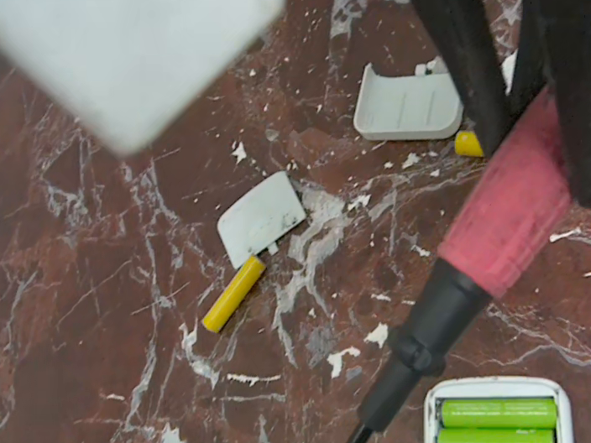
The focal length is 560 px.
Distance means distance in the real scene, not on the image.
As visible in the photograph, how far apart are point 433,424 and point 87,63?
194 mm

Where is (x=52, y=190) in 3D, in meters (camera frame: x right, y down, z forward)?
(-0.173, -0.019, 0.432)

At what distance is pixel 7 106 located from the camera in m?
0.507

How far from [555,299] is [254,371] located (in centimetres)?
14.7

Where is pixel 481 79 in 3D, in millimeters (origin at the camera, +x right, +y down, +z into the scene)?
(43, -30, 129)

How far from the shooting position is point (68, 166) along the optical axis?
1.418ft

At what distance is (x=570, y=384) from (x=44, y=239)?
1.161ft

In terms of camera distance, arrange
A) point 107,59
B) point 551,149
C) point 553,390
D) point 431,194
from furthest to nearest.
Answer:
point 431,194, point 553,390, point 551,149, point 107,59

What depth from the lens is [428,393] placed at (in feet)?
0.724

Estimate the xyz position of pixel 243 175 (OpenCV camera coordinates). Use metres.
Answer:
(-0.028, -0.024, 0.336)

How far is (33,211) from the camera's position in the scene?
0.435 metres

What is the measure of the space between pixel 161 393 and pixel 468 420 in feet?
0.567

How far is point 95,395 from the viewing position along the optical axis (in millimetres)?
337

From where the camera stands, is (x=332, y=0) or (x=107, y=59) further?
(x=332, y=0)

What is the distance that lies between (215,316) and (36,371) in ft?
0.484

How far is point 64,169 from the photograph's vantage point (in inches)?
17.10

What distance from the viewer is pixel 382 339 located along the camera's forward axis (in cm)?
25.3

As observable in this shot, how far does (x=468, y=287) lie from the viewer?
130mm

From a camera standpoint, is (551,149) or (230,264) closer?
(551,149)

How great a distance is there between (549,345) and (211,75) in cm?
19.6

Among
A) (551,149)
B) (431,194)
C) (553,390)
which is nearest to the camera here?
(551,149)

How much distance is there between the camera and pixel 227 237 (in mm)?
319

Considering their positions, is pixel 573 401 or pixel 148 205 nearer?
pixel 573 401
